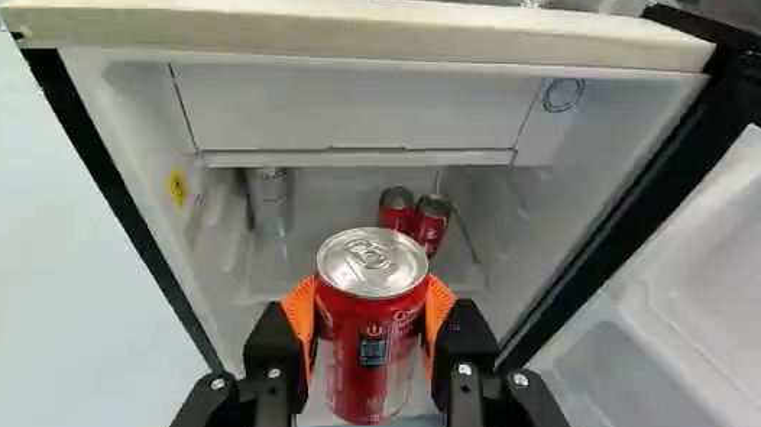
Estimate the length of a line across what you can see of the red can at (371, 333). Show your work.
True size ≈ 10.9 cm
Opposite edges: (371, 227), (371, 423)
Apparent size = 423 - 227 = 196 px
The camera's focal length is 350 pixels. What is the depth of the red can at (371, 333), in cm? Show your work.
Depth = focal length * true size / apparent size = 350 * 10.9 / 196 = 19.5 cm
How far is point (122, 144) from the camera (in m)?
0.221
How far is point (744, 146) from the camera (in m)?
0.220
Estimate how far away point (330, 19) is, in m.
0.189
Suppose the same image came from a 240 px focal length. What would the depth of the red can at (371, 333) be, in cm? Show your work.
Depth = focal length * true size / apparent size = 240 * 10.9 / 196 = 13.3 cm
